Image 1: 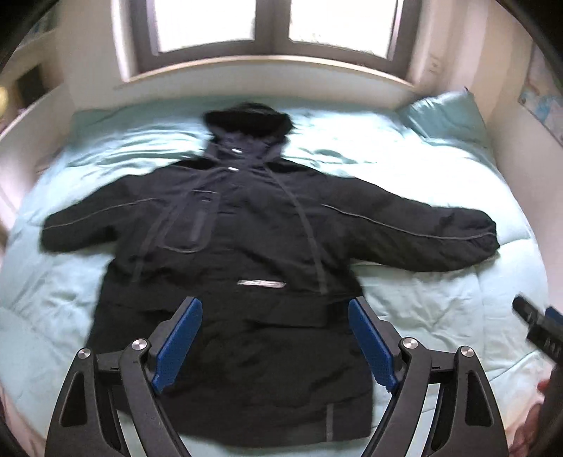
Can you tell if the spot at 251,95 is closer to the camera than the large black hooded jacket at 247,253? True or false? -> False.
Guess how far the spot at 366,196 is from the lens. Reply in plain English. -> The camera is separated from the spot at 366,196 by 505 millimetres.
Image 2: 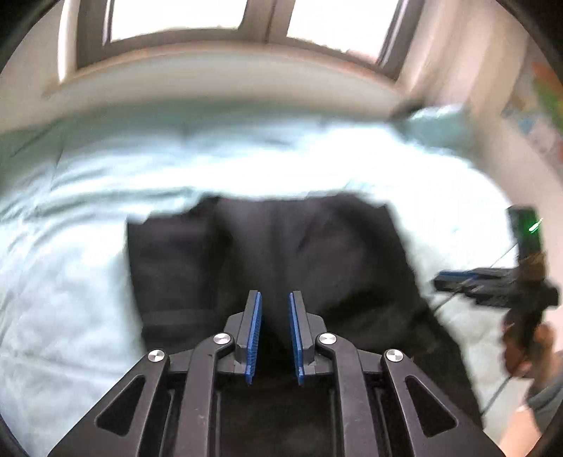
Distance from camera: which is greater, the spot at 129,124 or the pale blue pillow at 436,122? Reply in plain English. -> Between the spot at 129,124 and the pale blue pillow at 436,122, the one lying at greater depth is the pale blue pillow at 436,122.
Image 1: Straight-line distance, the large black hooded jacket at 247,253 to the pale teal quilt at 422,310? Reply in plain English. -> The pale teal quilt at 422,310 lies at a distance from the large black hooded jacket at 247,253 of about 391 millimetres.
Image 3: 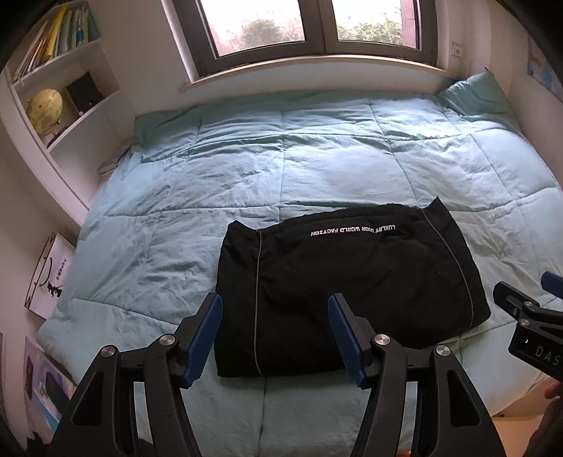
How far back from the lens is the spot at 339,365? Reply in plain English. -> The spot at 339,365 sits 295 millimetres from the camera.
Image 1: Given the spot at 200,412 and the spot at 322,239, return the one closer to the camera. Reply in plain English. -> Between the spot at 200,412 and the spot at 322,239, the one that comes first in depth is the spot at 200,412.
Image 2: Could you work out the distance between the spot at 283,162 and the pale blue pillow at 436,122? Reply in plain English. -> The estimated distance from the pale blue pillow at 436,122 to the spot at 283,162 is 681 millimetres.
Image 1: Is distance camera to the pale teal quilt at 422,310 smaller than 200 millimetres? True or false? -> False.
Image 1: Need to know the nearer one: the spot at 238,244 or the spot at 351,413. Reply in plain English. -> Of the spot at 238,244 and the spot at 351,413, the lower depth value goes to the spot at 351,413.
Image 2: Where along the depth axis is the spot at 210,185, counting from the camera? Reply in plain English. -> Measured from the camera, the spot at 210,185 is 384 millimetres away.
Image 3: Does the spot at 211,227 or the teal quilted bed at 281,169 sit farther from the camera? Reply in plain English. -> Seen from the camera, of the spot at 211,227 and the teal quilted bed at 281,169 the further one is the teal quilted bed at 281,169.
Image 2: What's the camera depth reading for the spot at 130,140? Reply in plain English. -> Along the camera's viewing axis, the spot at 130,140 is 396 millimetres out.
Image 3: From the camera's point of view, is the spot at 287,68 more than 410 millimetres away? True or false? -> True.
